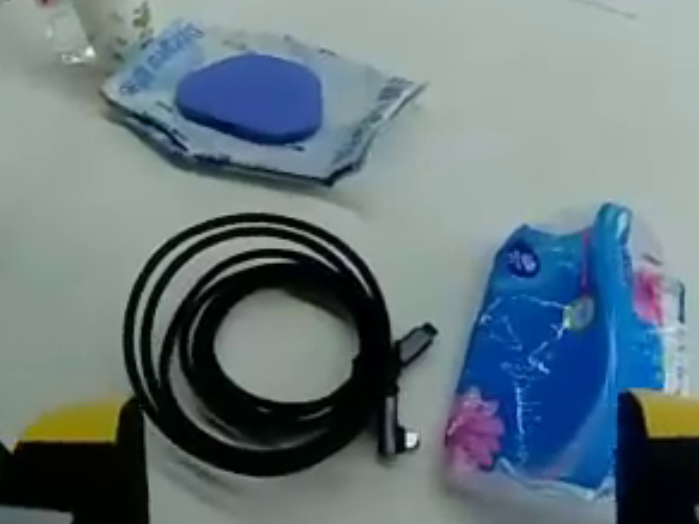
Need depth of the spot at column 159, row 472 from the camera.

Approx. 19.5 centimetres.

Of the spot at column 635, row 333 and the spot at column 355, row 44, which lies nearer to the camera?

The spot at column 635, row 333.

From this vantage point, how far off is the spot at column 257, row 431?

Approx. 20.3 centimetres.

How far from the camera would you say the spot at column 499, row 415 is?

Approx. 19.2 centimetres.

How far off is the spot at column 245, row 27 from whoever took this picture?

Approx. 40.6 centimetres.

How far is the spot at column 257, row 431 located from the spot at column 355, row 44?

Approx. 30.8 centimetres.

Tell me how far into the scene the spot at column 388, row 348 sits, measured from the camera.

Approx. 21.2 centimetres.

